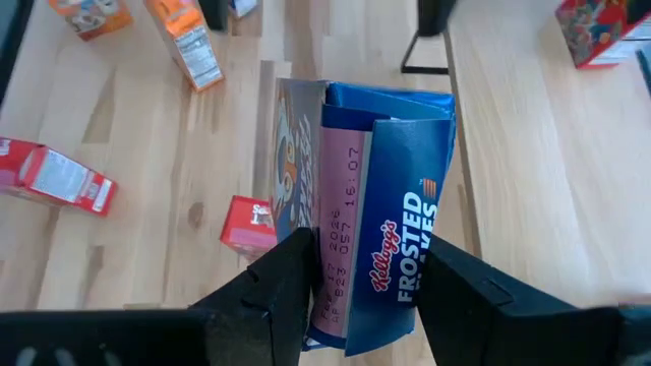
Which one is deeper in the image, the spot at pixel (482, 183) or the spot at pixel (432, 251)?
=> spot at pixel (482, 183)
Could you tell me how far apart the spot at pixel (202, 207) and the spot at pixel (432, 251) really are, in inches? A rough figure will do.
=> 14
So how far is the spot at pixel (482, 183) from the spot at pixel (332, 121), in inches? A rough figure will do.
=> 10
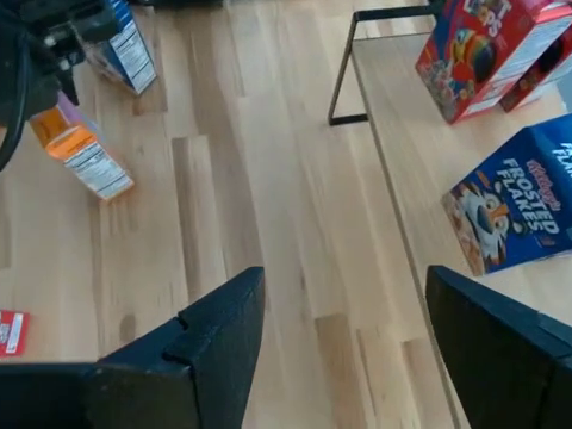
Which one is deeper in the image, the spot at pixel (468, 228) or the spot at pixel (431, 359)?
=> spot at pixel (431, 359)
Could you tell me how far apart the spot at pixel (5, 281) and the spot at pixel (138, 255) really are, in inches? A rough figure will do.
=> 5
So how far is the spot at pixel (431, 359) from the spot at pixel (461, 360), in inches? A rough figure will do.
=> 15
